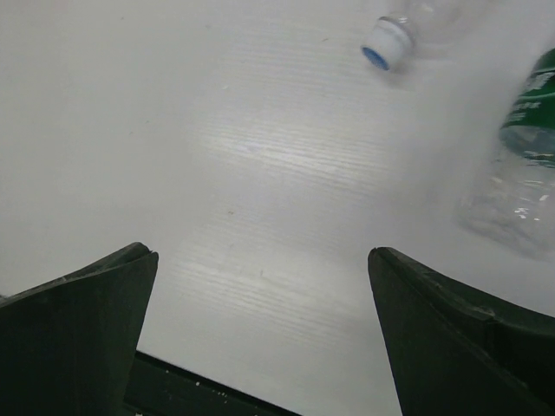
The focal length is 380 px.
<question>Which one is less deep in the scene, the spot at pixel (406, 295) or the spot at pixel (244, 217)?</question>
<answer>The spot at pixel (406, 295)</answer>
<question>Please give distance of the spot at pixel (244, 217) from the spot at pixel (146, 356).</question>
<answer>157 mm</answer>
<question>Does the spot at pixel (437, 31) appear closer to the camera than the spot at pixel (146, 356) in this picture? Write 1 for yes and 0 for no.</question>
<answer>1</answer>
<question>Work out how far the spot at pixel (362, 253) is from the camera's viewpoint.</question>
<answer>297 mm</answer>
